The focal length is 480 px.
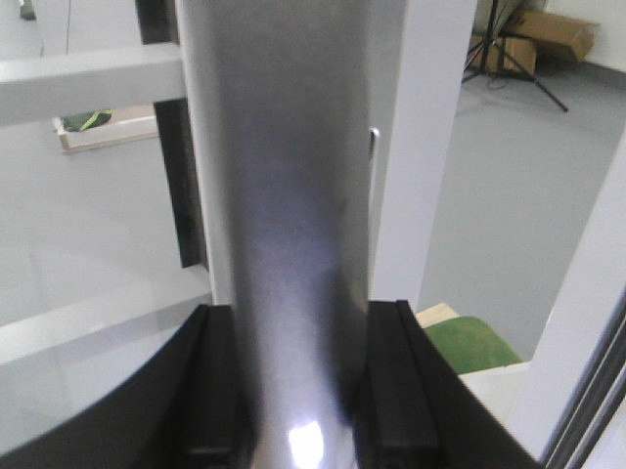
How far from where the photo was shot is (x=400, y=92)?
0.774 feet

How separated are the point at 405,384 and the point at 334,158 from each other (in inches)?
1.57

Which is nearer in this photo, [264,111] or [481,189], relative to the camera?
[264,111]

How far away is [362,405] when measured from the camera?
0.090 meters

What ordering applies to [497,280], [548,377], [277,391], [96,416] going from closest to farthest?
1. [96,416]
2. [277,391]
3. [548,377]
4. [497,280]

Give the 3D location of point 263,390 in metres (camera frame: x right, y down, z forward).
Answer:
(-0.008, 0.033, 0.092)

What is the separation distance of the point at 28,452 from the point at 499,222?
1769 millimetres

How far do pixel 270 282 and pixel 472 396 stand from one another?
0.039 metres

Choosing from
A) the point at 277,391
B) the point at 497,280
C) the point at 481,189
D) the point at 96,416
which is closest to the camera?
the point at 96,416

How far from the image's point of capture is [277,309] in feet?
0.291

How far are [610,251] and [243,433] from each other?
351 mm

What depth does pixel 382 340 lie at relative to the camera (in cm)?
9.4

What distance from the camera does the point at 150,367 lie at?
0.083 metres

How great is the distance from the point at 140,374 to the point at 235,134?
0.142 feet

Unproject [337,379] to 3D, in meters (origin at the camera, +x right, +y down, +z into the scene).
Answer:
(0.006, 0.032, 0.095)

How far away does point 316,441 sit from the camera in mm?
97

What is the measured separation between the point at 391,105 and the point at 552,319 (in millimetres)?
330

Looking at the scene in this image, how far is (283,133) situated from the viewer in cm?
7.7

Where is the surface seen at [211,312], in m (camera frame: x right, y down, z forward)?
(-0.020, 0.021, 0.103)

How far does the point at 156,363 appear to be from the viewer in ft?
0.277

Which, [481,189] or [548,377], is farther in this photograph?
[481,189]

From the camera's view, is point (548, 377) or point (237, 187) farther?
point (548, 377)

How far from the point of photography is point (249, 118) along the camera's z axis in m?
0.076
